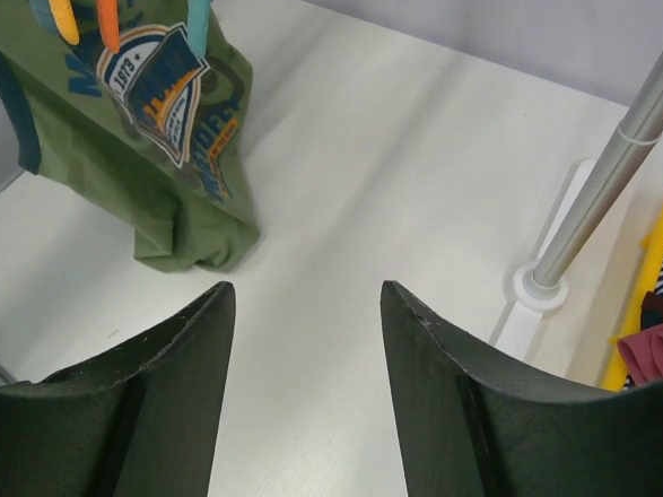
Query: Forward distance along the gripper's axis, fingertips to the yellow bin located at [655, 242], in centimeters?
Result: 18.6
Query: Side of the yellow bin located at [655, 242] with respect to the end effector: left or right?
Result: right
